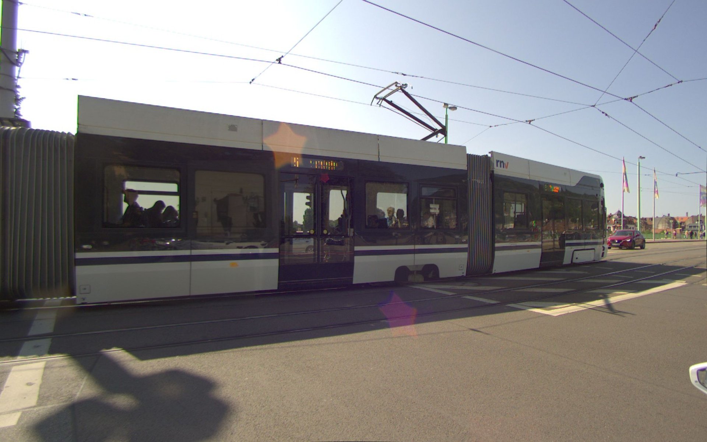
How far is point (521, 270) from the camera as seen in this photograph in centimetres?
1142

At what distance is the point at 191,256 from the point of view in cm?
679

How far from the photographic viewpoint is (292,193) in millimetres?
7752

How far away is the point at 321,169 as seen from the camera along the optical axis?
316 inches

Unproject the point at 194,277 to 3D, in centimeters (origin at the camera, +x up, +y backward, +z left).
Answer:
(-98, -686, 307)

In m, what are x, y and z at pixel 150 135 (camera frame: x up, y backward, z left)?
(1.52, -6.51, 3.70)

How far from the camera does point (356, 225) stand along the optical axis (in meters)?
9.00

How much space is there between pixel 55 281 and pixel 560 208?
14.7 m

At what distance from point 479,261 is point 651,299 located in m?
3.96

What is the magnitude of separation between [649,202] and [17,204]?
2578 inches

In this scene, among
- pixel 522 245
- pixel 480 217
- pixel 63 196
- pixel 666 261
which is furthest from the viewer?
pixel 666 261

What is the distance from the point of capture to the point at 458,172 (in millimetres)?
9809

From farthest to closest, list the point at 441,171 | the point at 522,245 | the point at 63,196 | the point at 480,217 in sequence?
1. the point at 522,245
2. the point at 480,217
3. the point at 441,171
4. the point at 63,196

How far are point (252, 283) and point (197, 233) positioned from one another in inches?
55.7

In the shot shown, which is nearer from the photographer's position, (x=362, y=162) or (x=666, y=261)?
(x=362, y=162)

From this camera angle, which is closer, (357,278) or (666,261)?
(357,278)

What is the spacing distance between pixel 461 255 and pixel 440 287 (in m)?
1.68

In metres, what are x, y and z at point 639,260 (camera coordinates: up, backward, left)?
(-1.39, -14.41, -11.25)

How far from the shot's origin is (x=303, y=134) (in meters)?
7.93

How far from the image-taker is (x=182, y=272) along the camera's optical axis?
6765 millimetres

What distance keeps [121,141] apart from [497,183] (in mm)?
9362

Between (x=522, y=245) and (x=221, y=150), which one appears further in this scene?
(x=522, y=245)

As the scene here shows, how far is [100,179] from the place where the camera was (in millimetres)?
6255
